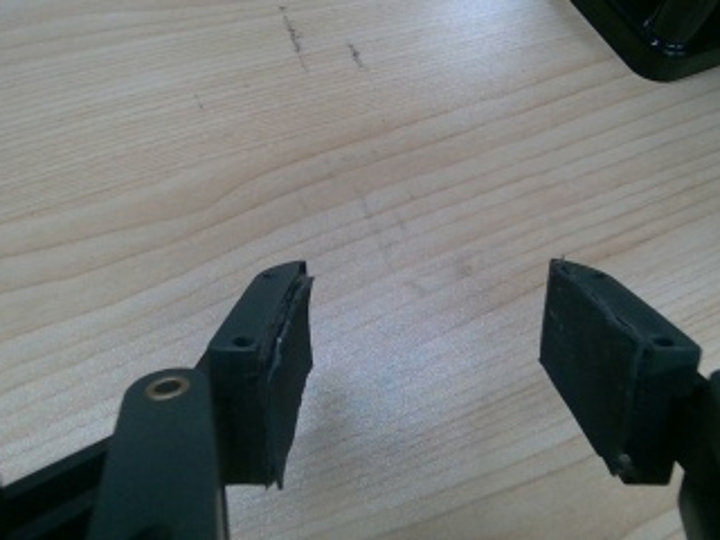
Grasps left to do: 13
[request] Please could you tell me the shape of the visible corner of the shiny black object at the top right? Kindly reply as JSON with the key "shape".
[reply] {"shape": "rounded"}
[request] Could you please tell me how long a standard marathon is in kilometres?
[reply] About 42.2 kilometres
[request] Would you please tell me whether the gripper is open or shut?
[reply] The gripper is open.
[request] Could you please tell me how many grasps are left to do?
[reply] There are 13 grasps left to do.
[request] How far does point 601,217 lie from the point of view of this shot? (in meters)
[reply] 0.160 metres
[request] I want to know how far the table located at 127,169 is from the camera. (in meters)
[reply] 0.171 metres
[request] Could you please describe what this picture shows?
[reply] Two dark gripper fingers are held apart above a light wood-grain surface, with part of a shiny black object in the top right corner.
